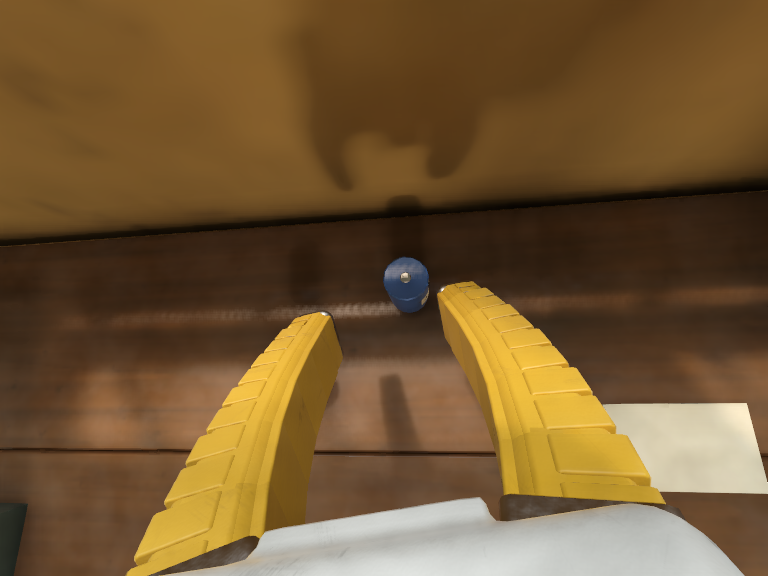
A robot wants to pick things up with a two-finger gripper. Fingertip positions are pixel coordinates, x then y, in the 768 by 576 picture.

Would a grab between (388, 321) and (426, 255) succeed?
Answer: Yes

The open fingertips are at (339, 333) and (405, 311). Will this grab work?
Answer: No

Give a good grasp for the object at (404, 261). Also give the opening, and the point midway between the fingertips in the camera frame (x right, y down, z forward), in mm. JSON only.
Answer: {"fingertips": [[374, 295], [441, 279]], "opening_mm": 55, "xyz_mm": [19, 0, 260]}

